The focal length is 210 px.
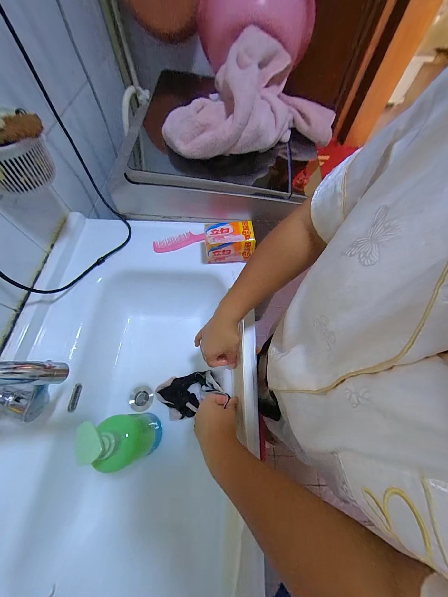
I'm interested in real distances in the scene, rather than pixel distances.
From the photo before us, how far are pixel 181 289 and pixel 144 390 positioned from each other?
0.908ft

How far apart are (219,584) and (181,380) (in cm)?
32.2

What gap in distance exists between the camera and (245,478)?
0.240m

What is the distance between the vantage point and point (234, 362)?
0.403 meters

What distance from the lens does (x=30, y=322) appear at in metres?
0.443

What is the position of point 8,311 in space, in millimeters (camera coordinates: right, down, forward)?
(-427, 26, 413)

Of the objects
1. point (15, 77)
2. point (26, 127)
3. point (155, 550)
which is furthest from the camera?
point (15, 77)

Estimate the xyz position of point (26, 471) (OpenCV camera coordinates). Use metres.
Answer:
(-0.350, 0.308, 0.371)

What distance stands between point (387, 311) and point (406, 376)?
4.9 centimetres

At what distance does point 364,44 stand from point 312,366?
95.19 inches

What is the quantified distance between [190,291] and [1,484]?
1.595 ft

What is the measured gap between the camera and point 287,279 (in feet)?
1.078

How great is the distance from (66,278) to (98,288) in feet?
0.249

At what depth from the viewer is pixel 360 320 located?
0.614ft

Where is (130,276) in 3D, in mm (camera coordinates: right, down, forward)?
(-238, -57, 529)

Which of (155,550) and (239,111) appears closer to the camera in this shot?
(155,550)

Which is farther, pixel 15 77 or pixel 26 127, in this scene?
pixel 15 77

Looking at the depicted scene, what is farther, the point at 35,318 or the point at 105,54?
the point at 105,54

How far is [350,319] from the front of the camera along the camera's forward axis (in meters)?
0.196

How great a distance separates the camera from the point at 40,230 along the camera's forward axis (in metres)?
0.481

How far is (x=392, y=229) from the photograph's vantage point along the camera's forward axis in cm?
16.9

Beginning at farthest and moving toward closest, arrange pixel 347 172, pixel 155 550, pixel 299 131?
pixel 299 131
pixel 155 550
pixel 347 172

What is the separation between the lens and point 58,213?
0.525 meters
